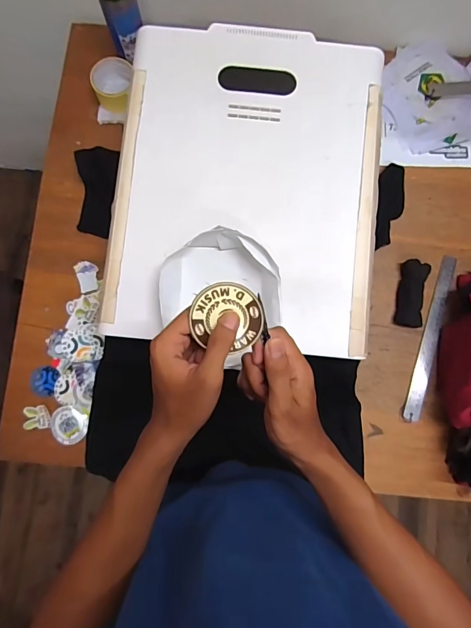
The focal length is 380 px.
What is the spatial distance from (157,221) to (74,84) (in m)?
0.442

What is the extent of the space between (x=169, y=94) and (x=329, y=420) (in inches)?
24.06

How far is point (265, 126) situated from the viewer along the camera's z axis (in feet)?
1.935

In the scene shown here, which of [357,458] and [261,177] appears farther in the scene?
[357,458]

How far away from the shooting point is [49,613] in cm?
31.6

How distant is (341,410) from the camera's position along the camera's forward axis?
0.682 meters

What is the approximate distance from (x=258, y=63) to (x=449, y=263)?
1.653 feet

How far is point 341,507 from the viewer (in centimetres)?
36.4

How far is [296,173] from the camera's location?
1.914 ft

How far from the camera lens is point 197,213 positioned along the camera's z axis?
22.61 inches

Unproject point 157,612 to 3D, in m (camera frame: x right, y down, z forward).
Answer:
(-0.061, 0.235, 0.296)

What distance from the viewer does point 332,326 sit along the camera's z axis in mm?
556

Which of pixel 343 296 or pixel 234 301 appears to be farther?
pixel 343 296

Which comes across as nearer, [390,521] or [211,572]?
[211,572]

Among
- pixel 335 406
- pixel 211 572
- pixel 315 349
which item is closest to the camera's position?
pixel 211 572

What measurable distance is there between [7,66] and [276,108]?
160.3 cm

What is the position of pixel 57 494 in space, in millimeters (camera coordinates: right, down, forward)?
(-628, 636, 1326)

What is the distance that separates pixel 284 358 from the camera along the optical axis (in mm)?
346

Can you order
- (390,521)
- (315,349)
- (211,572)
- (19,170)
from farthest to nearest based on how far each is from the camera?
(19,170), (315,349), (390,521), (211,572)

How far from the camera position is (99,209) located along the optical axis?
2.387ft

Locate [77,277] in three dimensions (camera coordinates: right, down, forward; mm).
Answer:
(-306, -70, 727)

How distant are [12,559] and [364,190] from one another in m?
1.763

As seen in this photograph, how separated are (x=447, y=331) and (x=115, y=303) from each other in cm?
58.6
